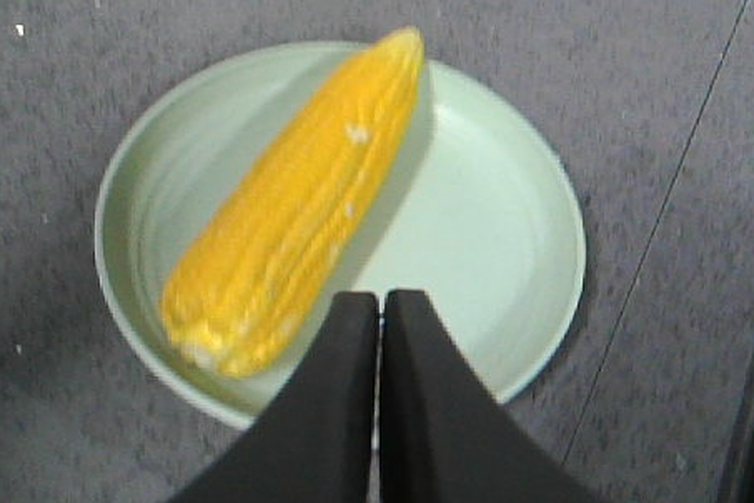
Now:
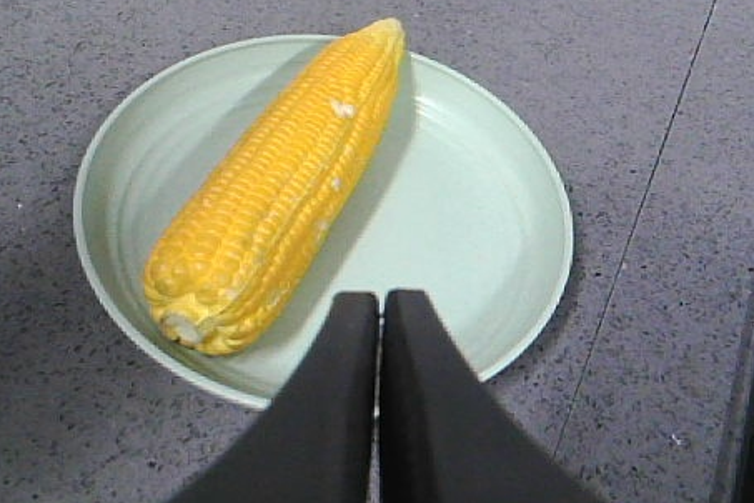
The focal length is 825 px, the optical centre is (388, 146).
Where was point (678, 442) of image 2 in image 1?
[680, 466]
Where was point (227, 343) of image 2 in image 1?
[240, 368]
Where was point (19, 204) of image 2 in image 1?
[44, 216]
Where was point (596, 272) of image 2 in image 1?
[609, 288]
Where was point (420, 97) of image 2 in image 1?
[439, 105]
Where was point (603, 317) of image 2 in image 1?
[613, 336]
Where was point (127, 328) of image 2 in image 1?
[144, 354]
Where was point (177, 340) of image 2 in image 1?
[193, 363]
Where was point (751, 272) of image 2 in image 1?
out of view
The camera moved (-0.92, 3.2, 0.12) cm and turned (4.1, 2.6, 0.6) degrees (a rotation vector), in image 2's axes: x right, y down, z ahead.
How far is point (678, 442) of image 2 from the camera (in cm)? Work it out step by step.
In image 1: (680, 466)
Lens distortion: small
Without the rotation = (680, 466) rotated by (-4.1, -2.6, -0.6) degrees = (650, 527)
Shift in y = 527 - 442 = 85 px
Pixels from centre = 527 - 146 = 381 px
Depth = (focal length × move down - pixels from centre × move ahead) / shift = (825 × 3.2 - 381 × 0.12) / 85 = (2640 - 45.72) / 85 = 2594.28 / 85 = 30.5 cm
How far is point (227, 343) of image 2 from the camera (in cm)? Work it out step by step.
In image 1: (240, 368)
Lens distortion: small
Without the rotation = (240, 368) rotated by (-4.1, -2.6, -0.6) degrees = (200, 437)
Shift in y = 437 - 343 = 94 px
Pixels from centre = 437 - 146 = 291 px
Depth = (focal length × move down - pixels from centre × move ahead) / shift = (825 × 3.2 - 291 × 0.12) / 94 = (2640 - 34.92) / 94 = 2605.08 / 94 = 27.7 cm
